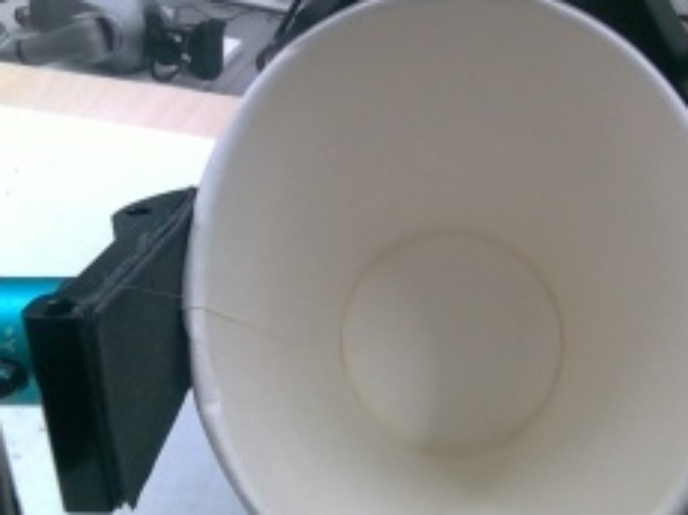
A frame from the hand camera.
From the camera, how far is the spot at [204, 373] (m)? Looking through the camera, the spot at [204, 373] is about 0.087 meters away.
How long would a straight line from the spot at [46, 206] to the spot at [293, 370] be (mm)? The distance of the spot at [46, 206] from the spot at [293, 370] is about 359 millimeters.
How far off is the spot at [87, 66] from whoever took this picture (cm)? The depth of the spot at [87, 66] is 183.5 centimeters.
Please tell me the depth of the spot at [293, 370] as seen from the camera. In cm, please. In camera coordinates, the spot at [293, 370] has a depth of 10.0 centimeters.
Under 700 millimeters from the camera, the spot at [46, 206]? Yes.
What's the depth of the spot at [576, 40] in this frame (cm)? The spot at [576, 40] lies at roughly 9.0 centimeters from the camera.
